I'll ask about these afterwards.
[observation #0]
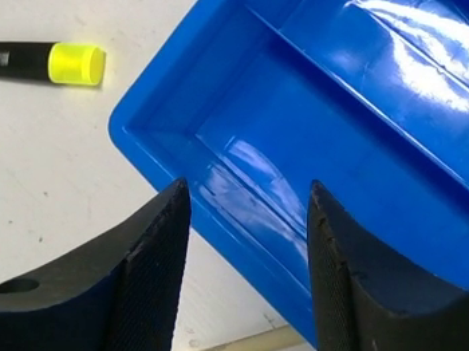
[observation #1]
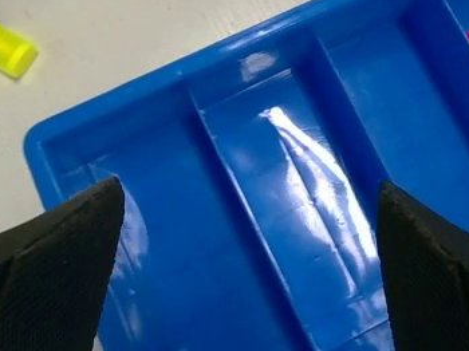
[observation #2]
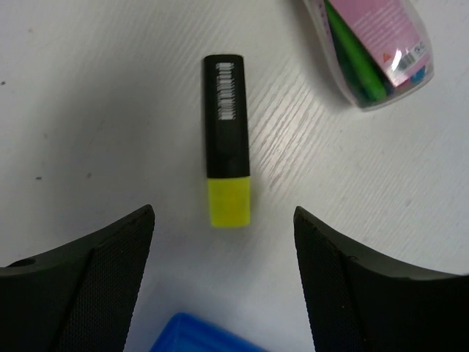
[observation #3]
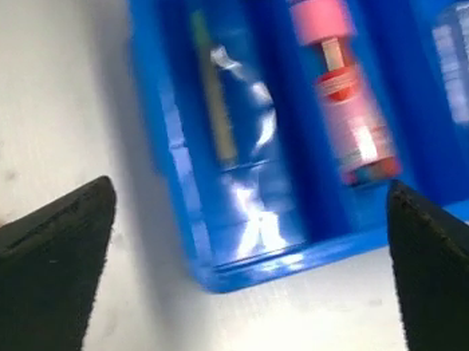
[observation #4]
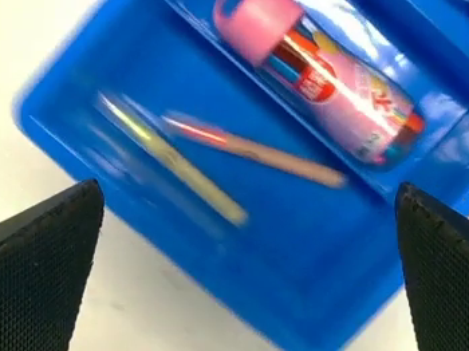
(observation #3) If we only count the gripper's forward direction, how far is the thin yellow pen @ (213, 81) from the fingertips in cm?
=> 15.9 cm or so.
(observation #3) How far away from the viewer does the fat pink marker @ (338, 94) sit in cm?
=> Around 31.3 cm.
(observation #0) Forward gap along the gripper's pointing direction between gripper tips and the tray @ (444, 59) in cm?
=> It's 13.5 cm.
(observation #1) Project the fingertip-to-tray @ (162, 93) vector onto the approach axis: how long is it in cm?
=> 11.8 cm ahead.
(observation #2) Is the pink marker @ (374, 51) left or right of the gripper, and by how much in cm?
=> Roughly 7.5 cm to the right.
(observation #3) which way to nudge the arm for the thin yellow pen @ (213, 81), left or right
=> It's left for the thin yellow pen @ (213, 81).
